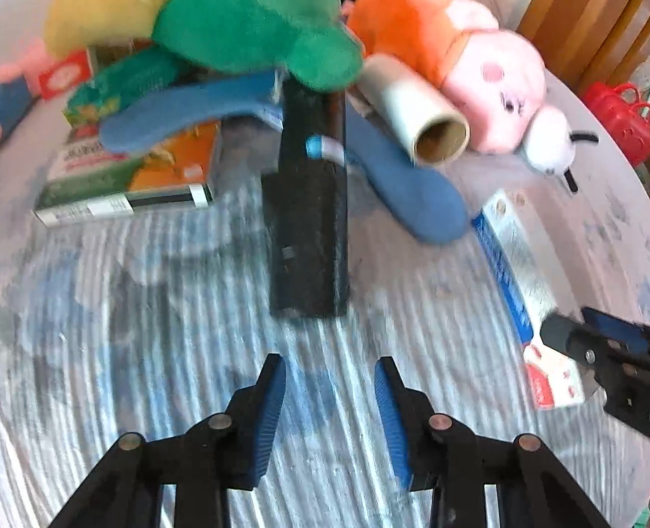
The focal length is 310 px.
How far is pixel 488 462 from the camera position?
0.201ft

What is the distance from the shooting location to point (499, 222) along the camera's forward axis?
0.20 meters

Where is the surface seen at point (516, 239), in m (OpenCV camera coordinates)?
(0.136, -0.020, 0.187)

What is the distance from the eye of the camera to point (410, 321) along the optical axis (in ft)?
0.59

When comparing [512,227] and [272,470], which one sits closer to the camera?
[272,470]

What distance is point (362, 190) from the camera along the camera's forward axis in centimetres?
21.5

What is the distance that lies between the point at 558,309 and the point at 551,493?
0.507 feet

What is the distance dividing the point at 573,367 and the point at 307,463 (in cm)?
17.8

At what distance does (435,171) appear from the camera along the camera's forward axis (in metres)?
0.22

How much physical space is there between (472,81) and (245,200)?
20.5cm

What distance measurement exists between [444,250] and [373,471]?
0.15 m

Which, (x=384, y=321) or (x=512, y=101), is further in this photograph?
(x=512, y=101)

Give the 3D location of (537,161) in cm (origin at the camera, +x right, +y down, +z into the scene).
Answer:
(21.5, -10.9, 24.6)

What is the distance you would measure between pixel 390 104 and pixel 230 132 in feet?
0.42

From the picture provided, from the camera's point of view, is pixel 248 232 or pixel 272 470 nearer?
pixel 272 470

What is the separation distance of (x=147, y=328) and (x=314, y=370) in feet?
0.34

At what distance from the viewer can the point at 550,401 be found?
6.08 inches

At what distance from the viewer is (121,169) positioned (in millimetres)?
178

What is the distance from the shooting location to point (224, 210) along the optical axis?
19.7cm

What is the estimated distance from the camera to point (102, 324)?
155mm

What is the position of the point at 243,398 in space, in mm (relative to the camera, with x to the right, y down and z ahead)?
(-26, 42, 88)

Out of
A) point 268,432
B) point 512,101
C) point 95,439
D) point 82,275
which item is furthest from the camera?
point 512,101

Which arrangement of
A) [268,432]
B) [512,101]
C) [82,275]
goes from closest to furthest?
[268,432], [82,275], [512,101]
